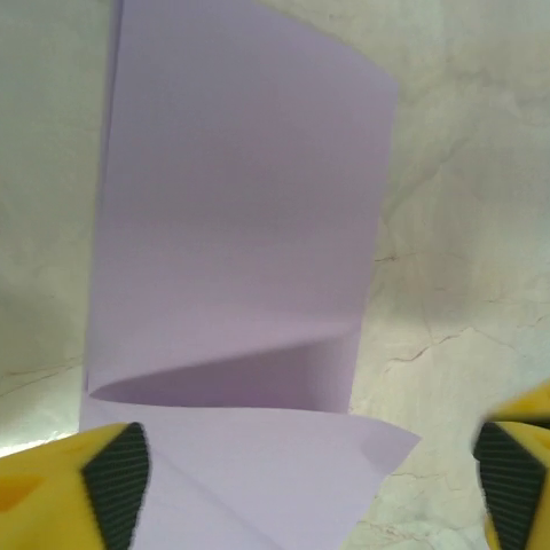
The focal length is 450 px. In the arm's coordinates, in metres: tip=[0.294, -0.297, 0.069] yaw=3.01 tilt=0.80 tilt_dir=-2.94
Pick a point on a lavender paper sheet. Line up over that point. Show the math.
Lavender paper sheet: pixel (244, 157)
Where the gripper would land: (187, 373)
Gap right in the image ≈ 0.020 m
Gap up in the image ≈ 0.060 m
Image right, in the arm's axes = (cos(yaw), sin(yaw)) = (cos(3.01), sin(3.01)) = (-0.991, 0.131)
Image up, in the arm's axes = (-sin(yaw), cos(yaw)) = (-0.131, -0.991)
Move = gap right × image right + gap up × image up = 0.020 × (-0.991, 0.131) + 0.060 × (-0.131, -0.991) = (-0.028, -0.057) m
New position = tip + move = (0.294, -0.297) + (-0.028, -0.057) = (0.266, -0.354) m
Length of the move = √((-0.028)² + (-0.057)²) = 0.064 m
Already lined up (within 0.02 m)? 0.064 ≥ 0.02, so no
